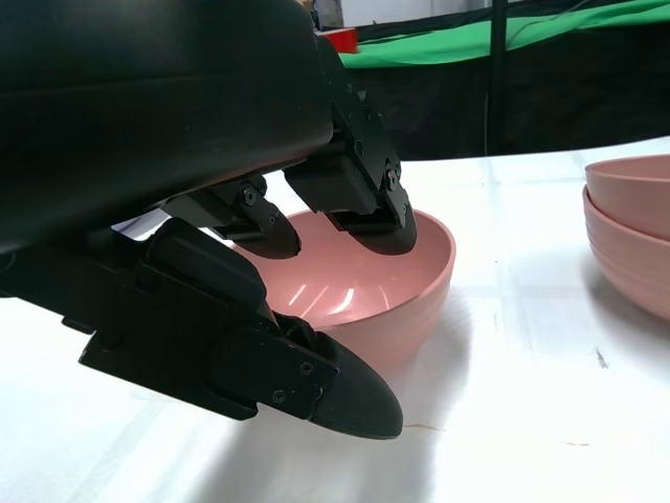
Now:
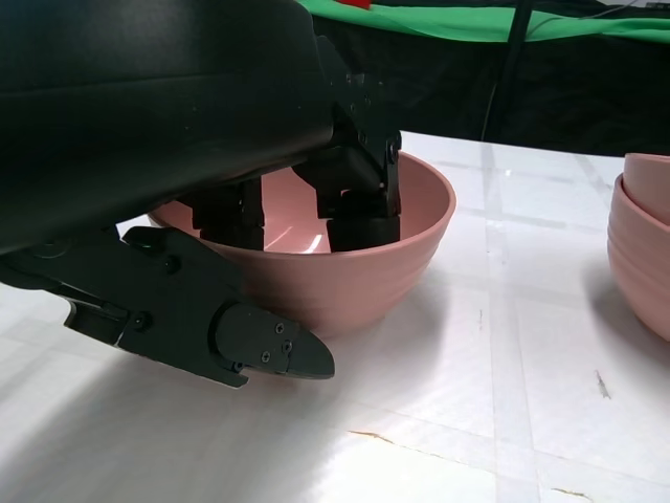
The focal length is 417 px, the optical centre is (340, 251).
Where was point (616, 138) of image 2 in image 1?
[613, 120]
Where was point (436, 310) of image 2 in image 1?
[457, 320]
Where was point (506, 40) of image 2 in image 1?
[488, 53]
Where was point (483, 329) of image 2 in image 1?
[498, 329]
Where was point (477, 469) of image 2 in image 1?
[504, 438]
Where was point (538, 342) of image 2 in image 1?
[546, 332]
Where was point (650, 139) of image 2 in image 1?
[648, 115]
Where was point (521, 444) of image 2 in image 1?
[538, 415]
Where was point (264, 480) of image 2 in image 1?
[346, 469]
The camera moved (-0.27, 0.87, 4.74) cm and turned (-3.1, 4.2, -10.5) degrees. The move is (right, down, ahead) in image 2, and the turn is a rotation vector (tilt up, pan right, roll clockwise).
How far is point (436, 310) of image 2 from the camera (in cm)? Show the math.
In image 1: (457, 320)
Lens distortion: small
With the camera's turn undone = (457, 320) rotated by (3.1, -4.2, 10.5) degrees = (412, 313)
Disparity in x = 412 - 436 = -24 px
Pixels from centre = 412 - 340 = 72 px
Depth = (focal length · move right - pixels from centre · move ahead) / disparity = (417 · (-0.27) - 72 · 4.74) / (-24) = (-112.59 - 341.28) / (-24) = -453.87 / (-24) = 18.9 cm
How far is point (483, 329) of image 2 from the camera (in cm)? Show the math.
In image 1: (498, 329)
Lens distortion: small
With the camera's turn undone = (498, 329) rotated by (3.1, -4.2, 10.5) degrees = (449, 328)
Disparity in x = 449 - 483 = -34 px
Pixels from centre = 449 - 340 = 109 px
Depth = (focal length · move right - pixels from centre · move ahead) / disparity = (417 · (-0.27) - 109 · 4.74) / (-34) = (-112.59 - 516.66) / (-34) = -629.25 / (-34) = 18.5 cm
